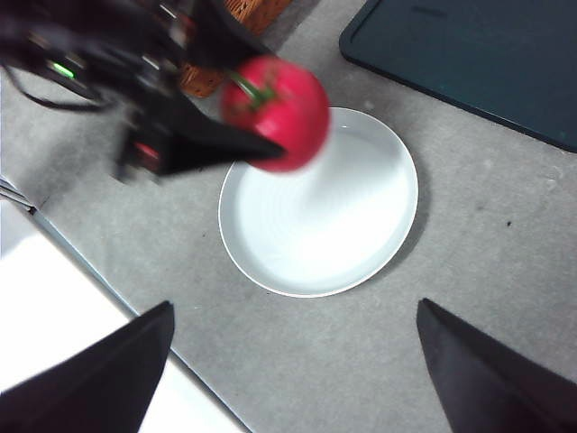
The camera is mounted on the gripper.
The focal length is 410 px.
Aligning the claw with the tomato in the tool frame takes 0.5 inches left and 2.0 inches up.
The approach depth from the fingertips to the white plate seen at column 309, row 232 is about 9.3 inches.
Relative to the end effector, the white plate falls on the right.
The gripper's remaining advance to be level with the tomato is 5.6 inches.
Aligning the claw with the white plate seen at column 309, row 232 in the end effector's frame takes 0.5 inches right and 3.0 inches down.
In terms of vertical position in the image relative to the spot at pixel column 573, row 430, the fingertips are further up.
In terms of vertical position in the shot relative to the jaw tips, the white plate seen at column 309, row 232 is further up.
